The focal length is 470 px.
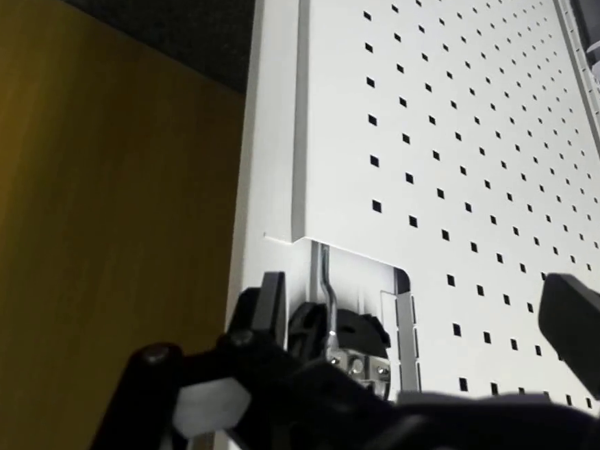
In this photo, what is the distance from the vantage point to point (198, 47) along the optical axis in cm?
134.3

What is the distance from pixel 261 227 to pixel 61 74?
112.1 centimetres

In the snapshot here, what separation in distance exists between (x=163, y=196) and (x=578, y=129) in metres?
0.94

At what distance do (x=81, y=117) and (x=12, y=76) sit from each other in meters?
0.16

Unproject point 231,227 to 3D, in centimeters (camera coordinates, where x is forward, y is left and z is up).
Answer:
(131.4, 18.9, -0.6)

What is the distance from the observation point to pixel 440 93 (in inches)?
17.42

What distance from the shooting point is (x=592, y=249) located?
543 mm

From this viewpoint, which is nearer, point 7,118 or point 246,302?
point 246,302

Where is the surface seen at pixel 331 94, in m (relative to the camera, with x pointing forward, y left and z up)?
(0.338, -0.023, 0.094)

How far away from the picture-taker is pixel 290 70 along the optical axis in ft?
1.09

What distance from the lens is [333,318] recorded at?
26.0 cm

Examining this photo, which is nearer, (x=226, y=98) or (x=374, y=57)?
(x=374, y=57)

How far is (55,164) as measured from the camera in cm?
108.4

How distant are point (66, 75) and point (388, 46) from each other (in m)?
1.02

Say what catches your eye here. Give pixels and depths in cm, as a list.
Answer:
- black latch mechanism [359,333]: 27.7 cm
- white perforated cabinet door [340,156]: 31.9 cm

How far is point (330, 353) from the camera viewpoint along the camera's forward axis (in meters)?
0.25

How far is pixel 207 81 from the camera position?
1441mm
